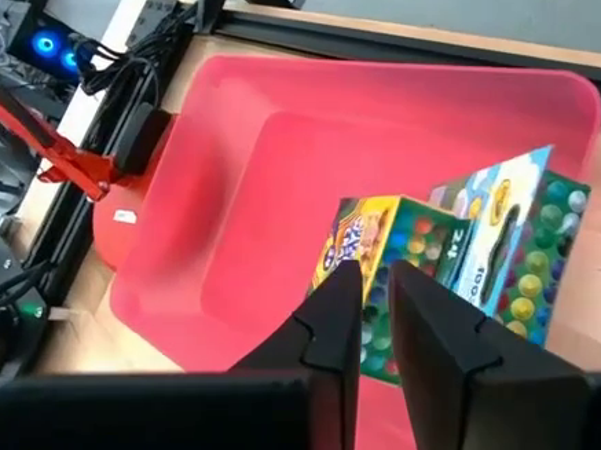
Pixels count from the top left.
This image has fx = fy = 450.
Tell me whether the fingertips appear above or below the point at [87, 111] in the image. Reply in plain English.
In the image, the fingertips are below the point at [87, 111].
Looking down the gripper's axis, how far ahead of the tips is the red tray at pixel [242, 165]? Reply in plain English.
The along-axis distance from the fingertips to the red tray at pixel [242, 165] works out to 245 mm.
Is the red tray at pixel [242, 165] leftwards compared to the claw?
yep
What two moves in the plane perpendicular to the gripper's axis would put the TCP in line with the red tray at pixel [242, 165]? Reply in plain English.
The alignment correction needed for the red tray at pixel [242, 165] in the gripper frame is 85 mm left and 41 mm down.
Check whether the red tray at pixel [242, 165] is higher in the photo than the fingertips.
Yep.
